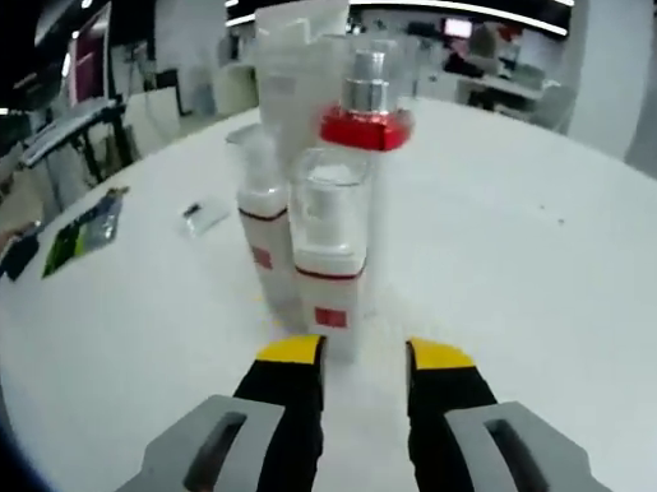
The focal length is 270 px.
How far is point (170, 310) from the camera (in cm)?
16.1
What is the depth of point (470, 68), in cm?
186.0
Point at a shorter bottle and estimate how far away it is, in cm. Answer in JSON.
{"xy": [329, 204], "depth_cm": 9.0}
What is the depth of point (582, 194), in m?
0.349
